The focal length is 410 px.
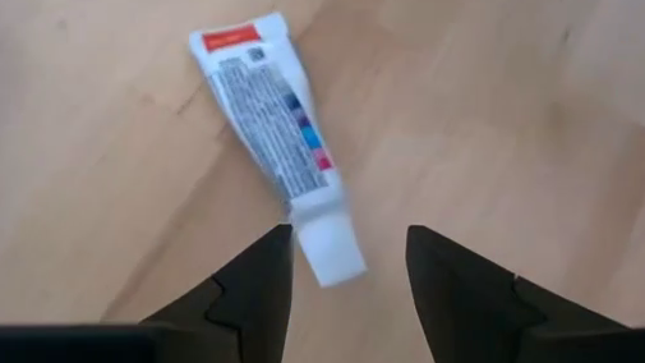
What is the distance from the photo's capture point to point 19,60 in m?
0.147

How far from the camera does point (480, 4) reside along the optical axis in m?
0.165

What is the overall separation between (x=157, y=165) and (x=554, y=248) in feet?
0.464

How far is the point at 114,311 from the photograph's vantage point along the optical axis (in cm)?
13.1

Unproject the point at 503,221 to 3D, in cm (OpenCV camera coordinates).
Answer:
(6.4, 1.4, 14.6)

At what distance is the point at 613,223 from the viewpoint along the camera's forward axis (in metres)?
0.149

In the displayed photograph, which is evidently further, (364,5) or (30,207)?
(364,5)

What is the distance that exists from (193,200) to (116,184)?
0.027 metres

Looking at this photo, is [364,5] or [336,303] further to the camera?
[364,5]

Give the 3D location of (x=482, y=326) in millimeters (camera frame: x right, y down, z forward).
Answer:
(26, 24, 69)

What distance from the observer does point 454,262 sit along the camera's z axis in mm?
81

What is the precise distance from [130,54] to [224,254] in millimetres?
82

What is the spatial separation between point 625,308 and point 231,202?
13.9cm

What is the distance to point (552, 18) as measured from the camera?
16.6cm

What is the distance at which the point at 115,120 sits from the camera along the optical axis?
14.5 centimetres

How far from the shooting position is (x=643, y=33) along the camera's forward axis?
0.167 metres

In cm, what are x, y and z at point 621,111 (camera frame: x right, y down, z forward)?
(11.4, -2.7, 15.9)

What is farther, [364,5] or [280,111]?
[364,5]

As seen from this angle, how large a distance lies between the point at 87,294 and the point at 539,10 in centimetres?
19.7

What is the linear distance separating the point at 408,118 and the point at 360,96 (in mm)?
19

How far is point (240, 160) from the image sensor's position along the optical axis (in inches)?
5.69
